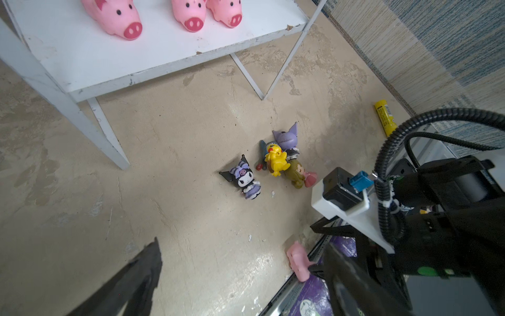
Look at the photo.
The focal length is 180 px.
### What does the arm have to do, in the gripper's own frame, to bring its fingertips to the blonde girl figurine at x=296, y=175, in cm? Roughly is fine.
10 right, 8 down, 20 forward

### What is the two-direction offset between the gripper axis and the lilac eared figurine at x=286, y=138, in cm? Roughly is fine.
9 right, 4 down

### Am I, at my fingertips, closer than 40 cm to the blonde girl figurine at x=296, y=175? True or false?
True

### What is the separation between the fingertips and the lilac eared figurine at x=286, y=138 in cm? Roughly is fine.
26

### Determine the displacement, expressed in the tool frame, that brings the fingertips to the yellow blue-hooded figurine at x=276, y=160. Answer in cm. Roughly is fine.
6 right, 5 down, 19 forward

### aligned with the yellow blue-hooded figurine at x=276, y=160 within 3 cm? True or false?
False

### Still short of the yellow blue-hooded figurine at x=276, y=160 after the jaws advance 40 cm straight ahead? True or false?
False

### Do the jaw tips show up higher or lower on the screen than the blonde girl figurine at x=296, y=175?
Lower

